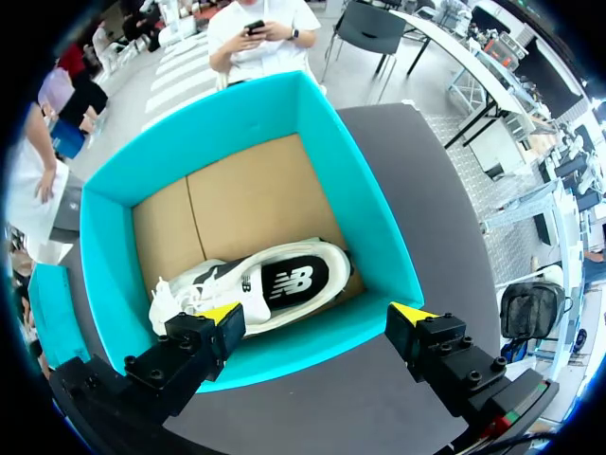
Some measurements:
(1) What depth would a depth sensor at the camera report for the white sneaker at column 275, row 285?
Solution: ~0.23 metres.
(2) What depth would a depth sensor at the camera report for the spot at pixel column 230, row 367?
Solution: ~0.16 metres.
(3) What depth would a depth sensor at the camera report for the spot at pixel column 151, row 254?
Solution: ~0.26 metres.
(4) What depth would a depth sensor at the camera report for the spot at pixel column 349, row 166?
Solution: ~0.19 metres.
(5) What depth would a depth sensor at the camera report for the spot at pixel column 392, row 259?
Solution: ~0.18 metres.
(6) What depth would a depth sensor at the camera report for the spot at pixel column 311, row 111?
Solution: ~0.22 metres.
